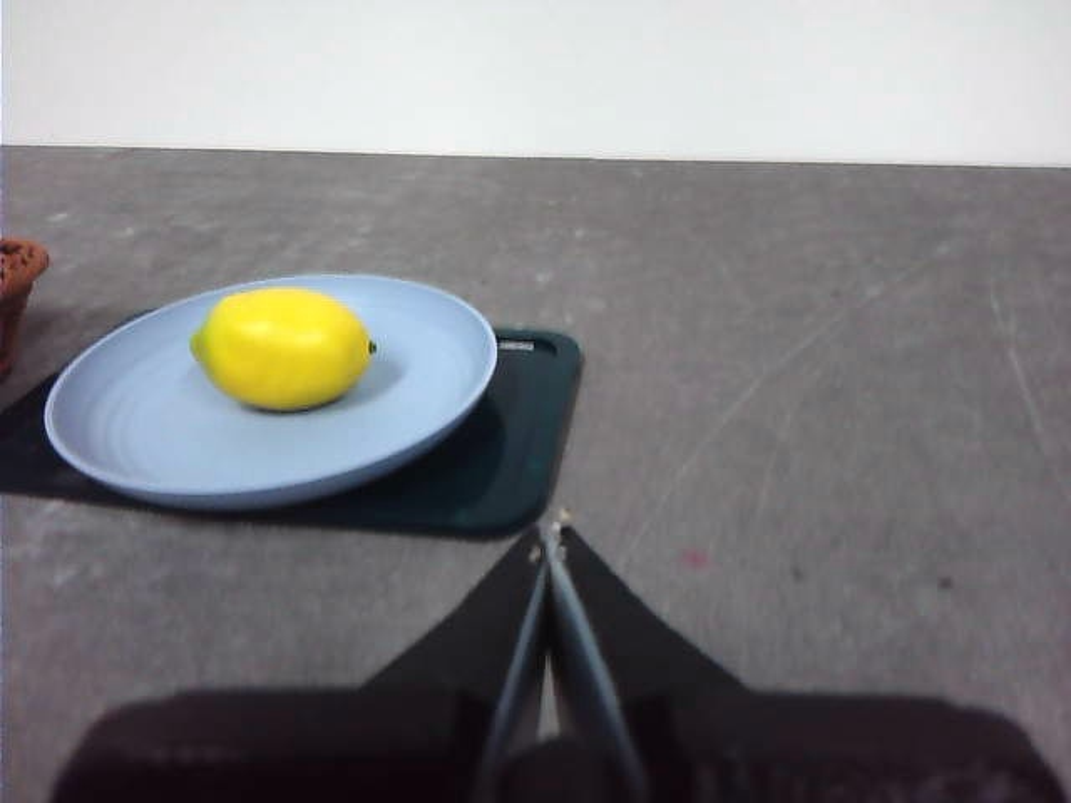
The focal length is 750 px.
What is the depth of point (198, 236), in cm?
57.0
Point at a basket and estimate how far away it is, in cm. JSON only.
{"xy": [19, 270], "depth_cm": 37.9}
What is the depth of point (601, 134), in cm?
71.6
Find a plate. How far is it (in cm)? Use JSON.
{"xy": [117, 435], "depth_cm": 33.9}
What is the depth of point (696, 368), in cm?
40.3
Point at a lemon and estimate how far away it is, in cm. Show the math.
Pixel: (281, 347)
Opposite edges: (282, 288), (282, 410)
Apparent size = 410 - 288 = 122 px
Physical size: about 5.6 cm
Depth = focal length * physical size / apparent size = 750 * 5.6 / 122 = 34.4 cm
